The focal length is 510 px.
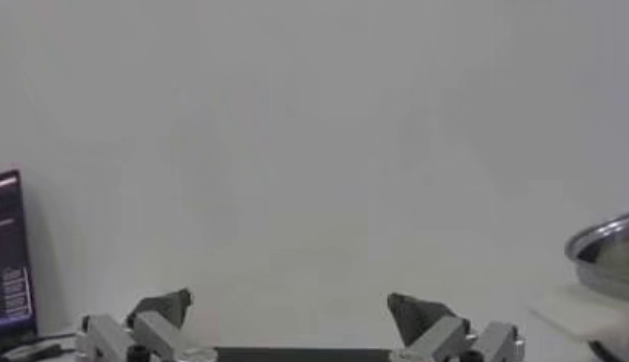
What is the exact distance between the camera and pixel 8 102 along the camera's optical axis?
773mm

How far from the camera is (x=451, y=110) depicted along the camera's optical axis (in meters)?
0.70

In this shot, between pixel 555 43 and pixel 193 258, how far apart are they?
1.893 ft

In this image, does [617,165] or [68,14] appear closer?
[617,165]

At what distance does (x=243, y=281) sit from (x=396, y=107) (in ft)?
1.07

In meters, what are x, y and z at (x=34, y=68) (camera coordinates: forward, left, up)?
(0.770, 0.449, 0.180)

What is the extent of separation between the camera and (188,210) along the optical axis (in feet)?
2.42

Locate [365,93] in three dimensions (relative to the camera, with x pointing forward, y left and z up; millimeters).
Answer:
(715, -69, 122)

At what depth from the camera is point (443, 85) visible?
0.70 metres

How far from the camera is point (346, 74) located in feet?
2.35

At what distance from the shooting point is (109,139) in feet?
2.47

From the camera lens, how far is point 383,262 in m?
0.71

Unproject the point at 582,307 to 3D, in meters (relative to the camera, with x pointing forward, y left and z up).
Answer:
(0.355, -0.179, -0.085)

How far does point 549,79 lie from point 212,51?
0.47 m

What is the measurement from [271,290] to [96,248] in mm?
278

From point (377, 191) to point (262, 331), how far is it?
257 mm

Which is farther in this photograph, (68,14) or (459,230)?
(68,14)

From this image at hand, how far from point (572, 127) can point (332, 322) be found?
40.9 cm

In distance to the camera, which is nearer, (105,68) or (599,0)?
(599,0)

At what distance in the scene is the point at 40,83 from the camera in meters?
0.77

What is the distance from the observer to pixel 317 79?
72.2cm
